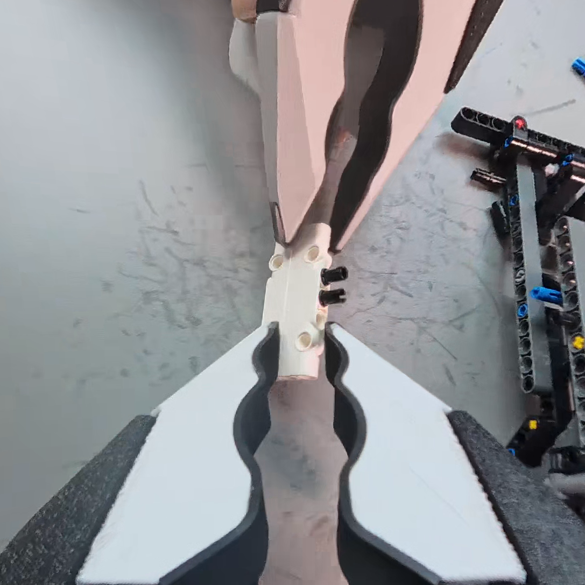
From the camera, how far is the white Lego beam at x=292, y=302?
About 6.2 in.

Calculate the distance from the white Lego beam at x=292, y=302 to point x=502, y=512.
About 4.1 in.

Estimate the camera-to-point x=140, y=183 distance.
About 6.9 in.

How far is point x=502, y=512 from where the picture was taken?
About 2.6 in.

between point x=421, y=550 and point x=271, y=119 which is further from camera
Point x=271, y=119.

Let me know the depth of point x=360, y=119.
About 6.6 in.

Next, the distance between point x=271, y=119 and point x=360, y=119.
About 1.6 in.

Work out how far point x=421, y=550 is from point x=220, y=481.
About 1.4 in.

